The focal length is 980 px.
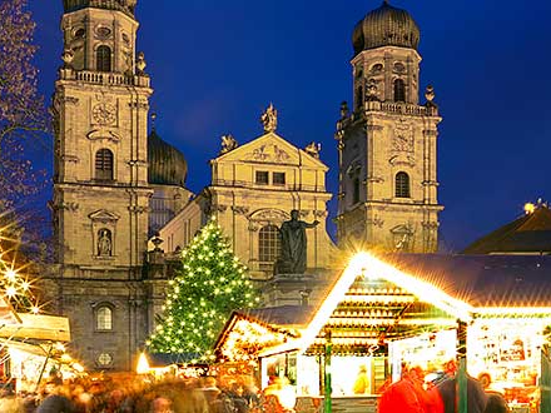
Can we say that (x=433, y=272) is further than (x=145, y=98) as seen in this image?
No

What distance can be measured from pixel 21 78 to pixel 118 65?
4626 cm

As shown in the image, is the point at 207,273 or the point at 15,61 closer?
the point at 15,61

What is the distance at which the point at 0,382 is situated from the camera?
20104mm

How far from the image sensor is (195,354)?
4491 centimetres

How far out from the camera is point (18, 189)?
20080 millimetres

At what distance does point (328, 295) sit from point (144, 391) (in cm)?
341

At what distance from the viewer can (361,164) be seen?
6925 centimetres

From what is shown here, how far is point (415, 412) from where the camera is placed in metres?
10.4

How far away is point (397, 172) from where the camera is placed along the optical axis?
67.9 m

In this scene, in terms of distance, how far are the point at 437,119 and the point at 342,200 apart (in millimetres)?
9807

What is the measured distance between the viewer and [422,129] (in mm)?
68634

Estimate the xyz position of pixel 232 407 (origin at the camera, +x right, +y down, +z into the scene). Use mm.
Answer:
(-609, 2833, 13765)

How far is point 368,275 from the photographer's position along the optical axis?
457 inches

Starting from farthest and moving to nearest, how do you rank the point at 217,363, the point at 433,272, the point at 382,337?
1. the point at 217,363
2. the point at 382,337
3. the point at 433,272

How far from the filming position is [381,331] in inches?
638

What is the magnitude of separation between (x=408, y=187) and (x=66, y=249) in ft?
78.2

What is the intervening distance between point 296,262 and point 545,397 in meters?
40.5

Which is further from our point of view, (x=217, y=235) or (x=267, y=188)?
(x=267, y=188)

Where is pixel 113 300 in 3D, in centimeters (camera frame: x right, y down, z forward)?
(-1024, 597, 6151)

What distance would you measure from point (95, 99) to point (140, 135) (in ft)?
12.0

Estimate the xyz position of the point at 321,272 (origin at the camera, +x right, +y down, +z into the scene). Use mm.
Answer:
(2644, 3804, 56588)

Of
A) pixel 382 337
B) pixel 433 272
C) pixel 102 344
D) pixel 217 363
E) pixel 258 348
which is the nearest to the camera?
pixel 433 272
